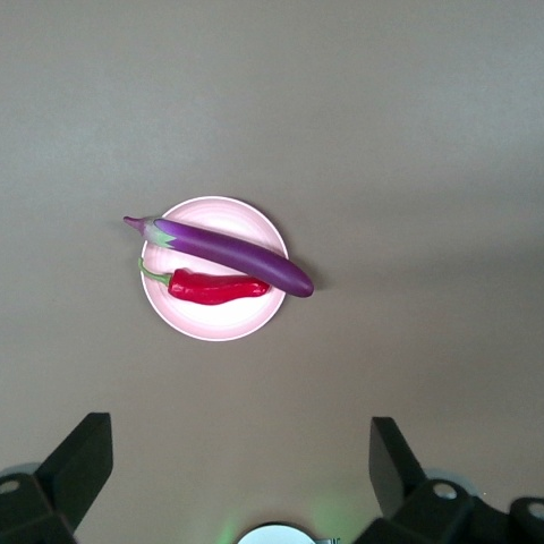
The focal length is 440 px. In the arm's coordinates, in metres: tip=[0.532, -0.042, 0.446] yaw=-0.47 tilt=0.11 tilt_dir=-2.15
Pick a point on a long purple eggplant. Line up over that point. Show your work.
Long purple eggplant: at (256, 261)
Where the gripper would land: (264, 264)
Offset right in the image ≈ -0.009 m
Offset up in the image ≈ 0.005 m
Image right, in the arm's axes = (cos(yaw), sin(yaw)) = (cos(-0.47), sin(-0.47)) = (0.892, -0.453)
Image up, in the arm's axes = (-sin(yaw), cos(yaw)) = (0.453, 0.892)
Move = offset right · image right + offset up · image up = -0.009 · (0.892, -0.453) + 0.005 · (0.453, 0.892) = (-0.006, 0.009) m
Goal = tip + move = (0.532, -0.042) + (-0.006, 0.009) = (0.526, -0.033) m
Length of the move = √((-0.006)² + 0.009²) = 0.011 m
Lined up before moving (within 0.02 m)? 0.011 < 0.02, so yes
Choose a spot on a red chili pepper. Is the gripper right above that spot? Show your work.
Red chili pepper: at (188, 286)
Where the gripper would land: (264, 264)
Offset right in the image ≈ -0.101 m
Offset up in the image ≈ -0.031 m
Image right, in the arm's axes = (cos(yaw), sin(yaw)) = (cos(-0.47), sin(-0.47)) = (0.892, -0.453)
Image up, in the arm's axes = (-sin(yaw), cos(yaw)) = (0.453, 0.892)
Move = offset right · image right + offset up · image up = -0.101 · (0.892, -0.453) + (-0.031) · (0.453, 0.892) = (-0.104, 0.018) m
Goal = tip + move = (0.532, -0.042) + (-0.104, 0.018) = (0.428, -0.024) m
Length of the move = √((-0.104)² + 0.018²) = 0.106 m
Lined up (within 0.02 m)? 0.106 ≥ 0.02, so no
